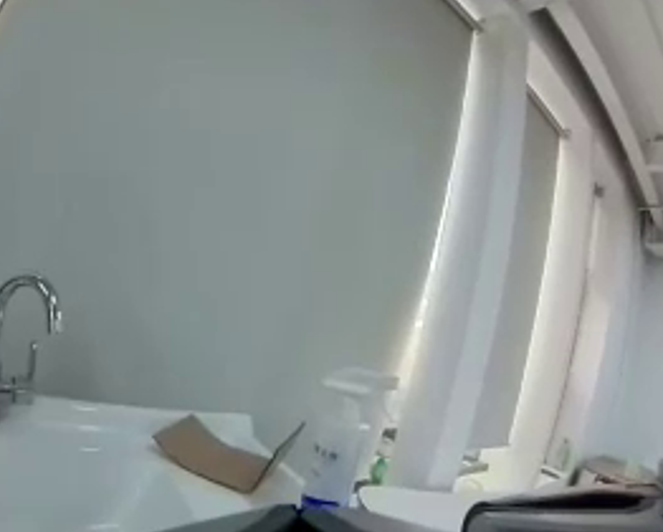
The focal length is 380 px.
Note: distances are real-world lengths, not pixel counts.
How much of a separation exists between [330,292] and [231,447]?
0.61 m

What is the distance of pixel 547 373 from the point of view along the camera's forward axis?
1935mm

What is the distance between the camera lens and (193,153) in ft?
2.94

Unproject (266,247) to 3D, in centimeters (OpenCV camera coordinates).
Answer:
(-17.3, -5.3, 102.1)

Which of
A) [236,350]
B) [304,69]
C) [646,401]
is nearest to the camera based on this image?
[236,350]

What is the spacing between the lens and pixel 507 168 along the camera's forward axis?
151.2cm

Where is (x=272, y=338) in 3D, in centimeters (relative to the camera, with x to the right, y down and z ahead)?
(-16.4, 19.8, 103.1)

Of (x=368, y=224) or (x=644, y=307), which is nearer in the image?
(x=368, y=224)

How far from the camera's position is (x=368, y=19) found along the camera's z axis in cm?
126.2

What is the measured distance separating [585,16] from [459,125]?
41.50 inches

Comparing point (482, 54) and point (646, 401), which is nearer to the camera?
point (482, 54)

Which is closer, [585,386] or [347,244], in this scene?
[347,244]

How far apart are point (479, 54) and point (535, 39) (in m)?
0.37

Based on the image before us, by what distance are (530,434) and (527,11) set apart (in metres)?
2.19

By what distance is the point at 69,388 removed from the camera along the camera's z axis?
0.70 m

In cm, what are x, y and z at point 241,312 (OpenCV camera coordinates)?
(-23.5, 12.0, 97.3)

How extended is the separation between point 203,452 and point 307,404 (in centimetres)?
53.8

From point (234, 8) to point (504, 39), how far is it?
125.0 cm

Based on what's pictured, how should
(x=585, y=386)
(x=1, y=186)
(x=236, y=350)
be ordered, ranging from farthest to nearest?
1. (x=585, y=386)
2. (x=236, y=350)
3. (x=1, y=186)

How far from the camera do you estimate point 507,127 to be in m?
1.52

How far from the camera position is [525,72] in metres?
1.64

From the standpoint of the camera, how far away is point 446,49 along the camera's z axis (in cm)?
154.1

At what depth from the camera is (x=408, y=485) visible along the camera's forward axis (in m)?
1.25
